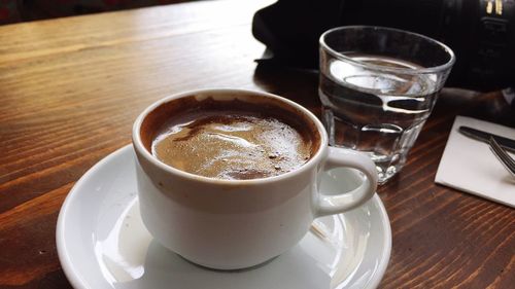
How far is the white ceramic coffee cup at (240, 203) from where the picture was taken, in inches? I'd say 11.7 inches.
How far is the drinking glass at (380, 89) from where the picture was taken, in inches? I'd say 16.6 inches.
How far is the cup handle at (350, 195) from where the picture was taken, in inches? I'd say 13.4 inches.
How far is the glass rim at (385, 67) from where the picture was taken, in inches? I'd say 16.0 inches.
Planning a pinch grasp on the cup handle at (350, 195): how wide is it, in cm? Close to 2.6 centimeters.
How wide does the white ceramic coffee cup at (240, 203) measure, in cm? Best guess: 7.4 centimeters.
